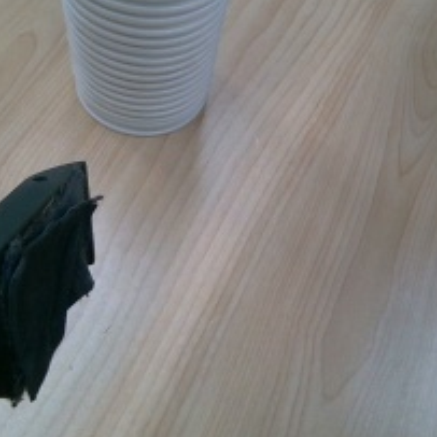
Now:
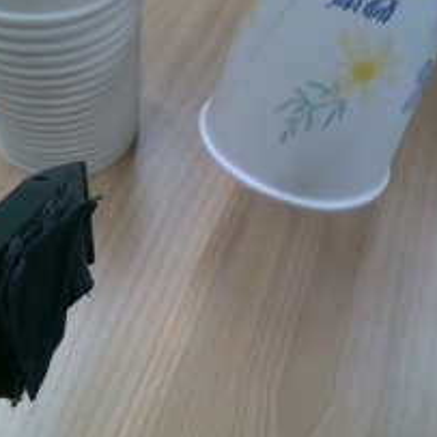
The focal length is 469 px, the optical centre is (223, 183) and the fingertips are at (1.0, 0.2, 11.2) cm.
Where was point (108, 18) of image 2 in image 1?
out of view
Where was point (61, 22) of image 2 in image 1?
out of view
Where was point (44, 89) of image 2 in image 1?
[132, 48]
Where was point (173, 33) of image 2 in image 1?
[242, 14]
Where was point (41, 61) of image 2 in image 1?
[135, 21]
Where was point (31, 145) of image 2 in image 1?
[114, 99]
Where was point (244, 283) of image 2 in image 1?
[297, 242]
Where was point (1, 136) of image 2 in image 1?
[87, 90]
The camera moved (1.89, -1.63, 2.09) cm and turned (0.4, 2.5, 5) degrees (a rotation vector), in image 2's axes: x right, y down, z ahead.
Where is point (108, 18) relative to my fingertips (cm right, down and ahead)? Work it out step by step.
Match in image 1: out of view, so can't triangulate
Depth by eye ≈ 15.7 cm
Right of the camera = (x − centre x) × depth ÷ focal length = (108 − 223) × 15.7 ÷ 469 = -3.8 cm
Down from the camera = (y − centre y) × depth ÷ focal length = (18 − 183) × 15.7 ÷ 469 = -5.5 cm
From the fingertips = (right, down, depth) − fingertips = (-3.8, -5.5, 15.7) − (1.0, 0.2, 11.2) = (-4.8, -5.7, 4.5) cm
Between the fingers? no
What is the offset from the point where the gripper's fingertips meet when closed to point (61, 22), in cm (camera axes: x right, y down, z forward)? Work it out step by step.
Match in image 1: out of view, so can't triangulate
Depth by eye ≈ 14.5 cm
Right of the camera = (x − centre x) × depth ÷ focal length = (61 − 223) × 14.5 ÷ 469 = -5.0 cm
Down from the camera = (y − centre y) × depth ÷ focal length = (22 − 183) × 14.5 ÷ 469 = -5.0 cm
From the fingertips = (right, down, depth) − fingertips = (-5.0, -5.0, 14.5) − (1.0, 0.2, 11.2) = (-6.0, -5.2, 3.3) cm
Between the fingers? no
